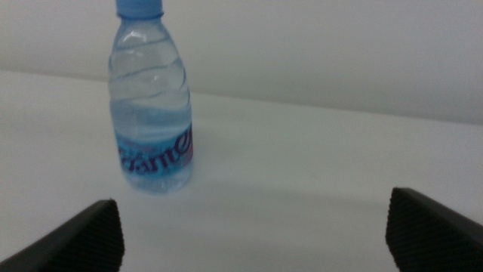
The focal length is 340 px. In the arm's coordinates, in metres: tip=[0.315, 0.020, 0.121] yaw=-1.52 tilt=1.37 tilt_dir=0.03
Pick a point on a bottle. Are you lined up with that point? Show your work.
Bottle: at (149, 105)
Spot straight below the gripper: below the picture
Gap right in the picture ≈ -0.072 m
Gap up in the picture ≈ 0.150 m
Picture right, in the arm's axes = (cos(yaw), sin(yaw)) = (cos(-1.52), sin(-1.52)) = (0.051, -0.999)
Picture up, in the arm's axes = (-sin(yaw), cos(yaw)) = (0.999, 0.051)
Move = gap right × picture right + gap up × picture up = -0.072 × (0.051, -0.999) + 0.150 × (0.999, 0.051) = (0.146, 0.080) m
New position = tip + move = (0.315, 0.020) + (0.146, 0.080) = (0.461, 0.100) m
Distance to move = √(0.146² + 0.080²) = 0.166 m
Lined up (within 0.02 m)? 0.166 ≥ 0.02, so no
